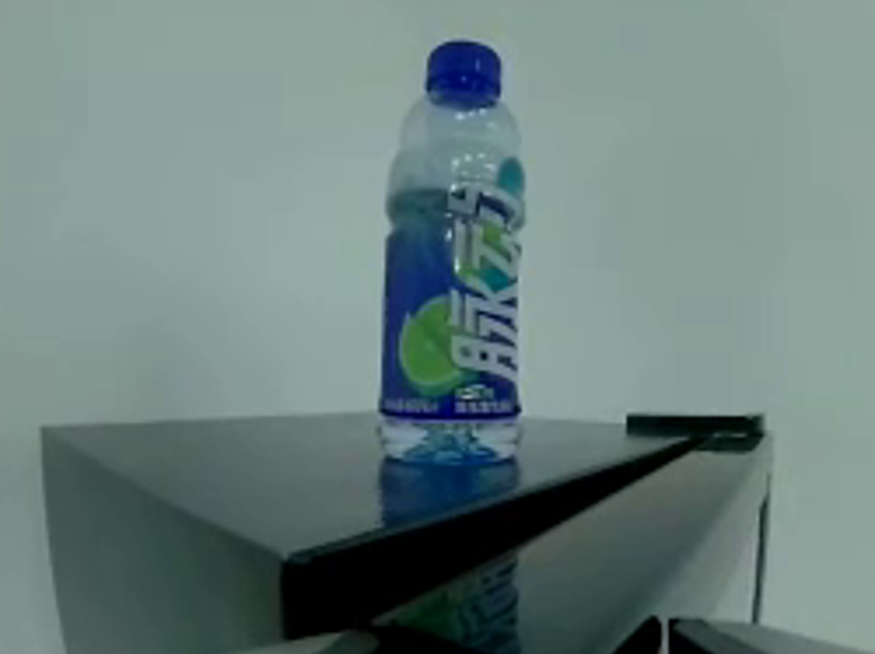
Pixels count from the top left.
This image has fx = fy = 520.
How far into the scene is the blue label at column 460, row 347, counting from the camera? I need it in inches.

It's roughly 9.0 inches from the lens.

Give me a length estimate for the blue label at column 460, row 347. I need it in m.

0.104 metres end to end.

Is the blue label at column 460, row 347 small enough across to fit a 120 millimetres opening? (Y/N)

Y.

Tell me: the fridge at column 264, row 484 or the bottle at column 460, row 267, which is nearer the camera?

The closer one is the fridge.

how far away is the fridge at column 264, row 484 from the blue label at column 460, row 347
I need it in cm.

That's roughly 10.0 centimetres.

